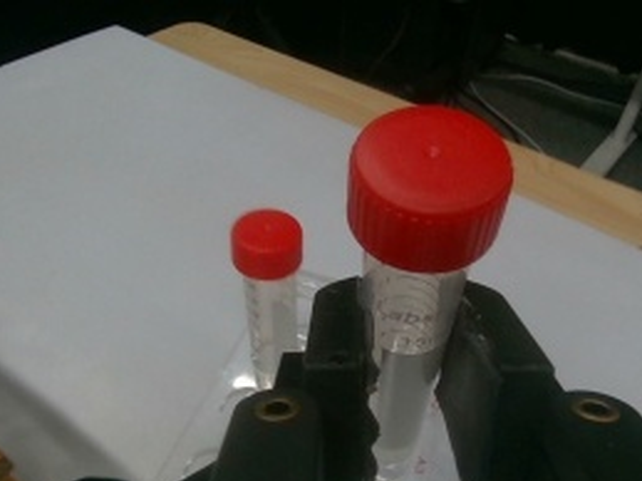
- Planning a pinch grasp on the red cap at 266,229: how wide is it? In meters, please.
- Best guess: 0.020 m.
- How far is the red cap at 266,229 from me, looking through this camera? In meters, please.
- About 0.155 m from the camera.
